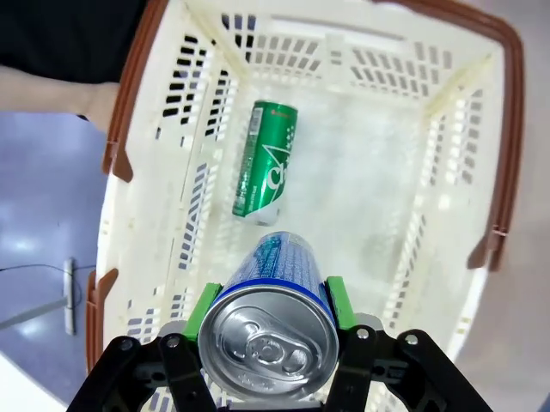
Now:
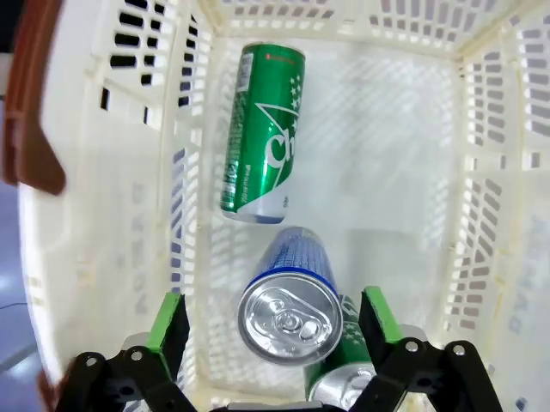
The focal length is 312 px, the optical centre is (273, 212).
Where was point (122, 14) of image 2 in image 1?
[171, 84]
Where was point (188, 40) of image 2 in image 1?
[217, 90]
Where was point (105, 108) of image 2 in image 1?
[157, 138]
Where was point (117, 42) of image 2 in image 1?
[167, 101]
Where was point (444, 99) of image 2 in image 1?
[409, 147]
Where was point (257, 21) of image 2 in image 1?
[270, 75]
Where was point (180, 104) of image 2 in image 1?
[207, 134]
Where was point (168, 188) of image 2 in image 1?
[191, 187]
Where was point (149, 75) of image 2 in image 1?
[186, 118]
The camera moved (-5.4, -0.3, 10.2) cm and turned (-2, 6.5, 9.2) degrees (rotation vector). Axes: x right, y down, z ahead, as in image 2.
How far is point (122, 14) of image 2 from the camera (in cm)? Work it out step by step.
In image 1: (171, 84)
Lens distortion: too large to triangulate
Depth by eye ≈ 10.8 cm
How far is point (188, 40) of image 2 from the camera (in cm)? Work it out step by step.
In image 1: (217, 90)
Lens distortion: too large to triangulate
Depth by eye ≈ 19.2 cm
